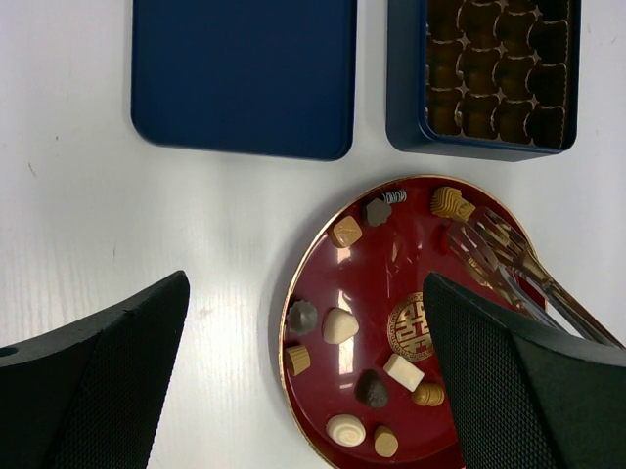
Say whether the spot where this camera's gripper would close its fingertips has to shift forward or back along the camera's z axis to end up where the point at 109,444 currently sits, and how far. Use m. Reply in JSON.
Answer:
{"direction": "back", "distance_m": 0.059}

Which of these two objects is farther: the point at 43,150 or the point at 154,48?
the point at 154,48

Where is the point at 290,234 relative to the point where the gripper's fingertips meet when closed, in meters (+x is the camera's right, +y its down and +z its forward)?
(-0.017, -0.020, 0.197)

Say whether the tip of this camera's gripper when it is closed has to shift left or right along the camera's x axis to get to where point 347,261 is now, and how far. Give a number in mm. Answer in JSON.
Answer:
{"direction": "right", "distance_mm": 35}

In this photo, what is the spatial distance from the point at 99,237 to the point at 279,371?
7.42 inches

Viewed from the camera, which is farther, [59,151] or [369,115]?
[369,115]

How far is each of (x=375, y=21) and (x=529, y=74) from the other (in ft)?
0.563

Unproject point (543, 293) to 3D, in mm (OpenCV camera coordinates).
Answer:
(181, 45, 301)

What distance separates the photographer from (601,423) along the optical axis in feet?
0.202

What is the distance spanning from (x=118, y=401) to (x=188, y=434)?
26.5 cm

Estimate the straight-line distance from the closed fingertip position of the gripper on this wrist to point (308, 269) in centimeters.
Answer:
19.9

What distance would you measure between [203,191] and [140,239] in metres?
0.063

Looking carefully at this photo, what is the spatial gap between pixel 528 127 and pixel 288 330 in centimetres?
32.6

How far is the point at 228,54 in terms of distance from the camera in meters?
0.325

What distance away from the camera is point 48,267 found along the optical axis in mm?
285

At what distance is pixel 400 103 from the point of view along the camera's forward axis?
0.349 metres

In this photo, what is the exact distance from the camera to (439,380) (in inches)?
15.63

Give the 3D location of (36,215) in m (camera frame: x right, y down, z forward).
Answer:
(-0.206, -0.016, 0.282)

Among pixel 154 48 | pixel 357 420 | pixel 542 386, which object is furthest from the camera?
pixel 357 420

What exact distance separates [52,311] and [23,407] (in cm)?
26.9

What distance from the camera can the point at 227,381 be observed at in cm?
33.1

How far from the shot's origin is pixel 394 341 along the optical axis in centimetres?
37.9

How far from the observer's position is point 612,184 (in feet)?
1.585

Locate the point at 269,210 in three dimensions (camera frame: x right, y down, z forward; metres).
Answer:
(-0.039, -0.023, 0.339)

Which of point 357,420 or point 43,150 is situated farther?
point 357,420

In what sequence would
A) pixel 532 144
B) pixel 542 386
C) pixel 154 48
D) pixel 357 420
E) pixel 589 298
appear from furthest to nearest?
pixel 589 298, pixel 532 144, pixel 357 420, pixel 154 48, pixel 542 386

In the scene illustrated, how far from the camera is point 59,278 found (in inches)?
11.33
